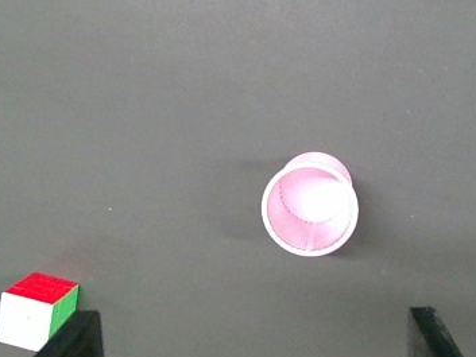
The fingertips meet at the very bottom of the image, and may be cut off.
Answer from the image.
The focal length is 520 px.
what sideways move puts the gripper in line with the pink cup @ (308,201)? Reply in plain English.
Looks like 2.9cm to the right.
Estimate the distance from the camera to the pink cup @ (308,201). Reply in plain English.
56.9cm or so.
